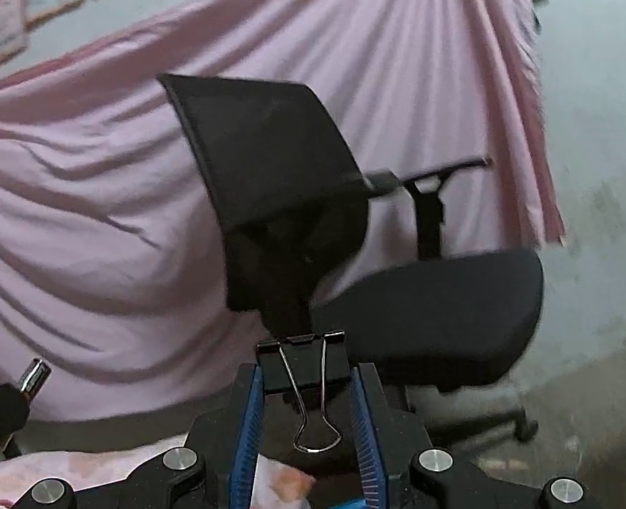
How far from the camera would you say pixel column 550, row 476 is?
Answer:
79.5 centimetres
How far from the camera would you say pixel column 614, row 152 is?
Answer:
109.0 centimetres
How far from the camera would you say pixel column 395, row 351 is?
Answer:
51.1 centimetres
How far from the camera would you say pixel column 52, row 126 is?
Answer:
99.9 centimetres
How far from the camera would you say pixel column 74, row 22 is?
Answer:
101.0 centimetres
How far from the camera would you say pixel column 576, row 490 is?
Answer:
6.3 centimetres
